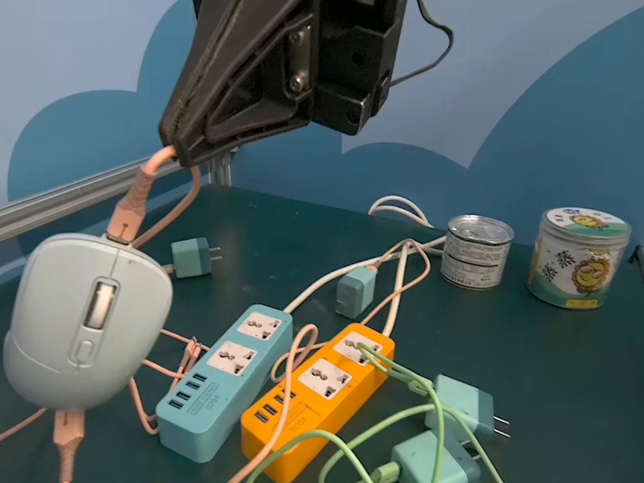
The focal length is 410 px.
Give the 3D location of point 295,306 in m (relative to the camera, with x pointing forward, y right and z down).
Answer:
(0.455, -0.031, 0.068)

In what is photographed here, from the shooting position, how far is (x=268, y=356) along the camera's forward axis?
1.144 feet

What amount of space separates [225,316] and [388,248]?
25.2cm

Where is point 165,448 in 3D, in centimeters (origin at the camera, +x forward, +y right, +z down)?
(29.3, -11.7, 14.5)

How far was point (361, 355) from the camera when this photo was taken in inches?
13.82

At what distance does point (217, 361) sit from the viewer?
332mm

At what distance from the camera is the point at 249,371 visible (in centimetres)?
32.5

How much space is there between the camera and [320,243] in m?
0.582

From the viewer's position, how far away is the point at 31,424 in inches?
11.78

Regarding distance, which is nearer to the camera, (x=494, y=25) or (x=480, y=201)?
(x=494, y=25)

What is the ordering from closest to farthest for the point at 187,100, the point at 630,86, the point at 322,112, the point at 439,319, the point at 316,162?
the point at 187,100 < the point at 322,112 < the point at 439,319 < the point at 630,86 < the point at 316,162

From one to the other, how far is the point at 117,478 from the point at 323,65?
28.1cm

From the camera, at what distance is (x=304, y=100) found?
0.569ft

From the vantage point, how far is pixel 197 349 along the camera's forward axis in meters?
0.384

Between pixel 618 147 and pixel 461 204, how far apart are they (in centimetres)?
20.2

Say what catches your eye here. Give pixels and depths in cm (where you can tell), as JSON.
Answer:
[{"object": "pink cable", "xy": [144, 180]}, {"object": "blue power strip", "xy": [209, 406], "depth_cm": 29.3}]

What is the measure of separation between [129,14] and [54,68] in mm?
143

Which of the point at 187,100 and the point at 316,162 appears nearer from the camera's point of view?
the point at 187,100
